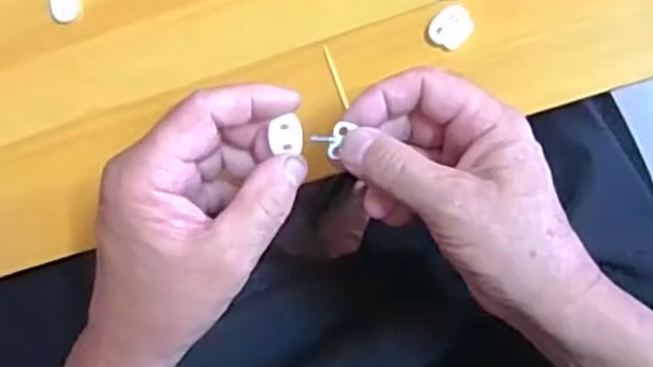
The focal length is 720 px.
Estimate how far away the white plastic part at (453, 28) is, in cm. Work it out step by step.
Endpoints: (426, 28), (474, 28)
Physical size ~ 2.6 cm
Size in the image = 474 - 426 = 48 px
Depth = focal length * physical size / size in the image = 720 * 2.6 / 48 = 39.0 cm
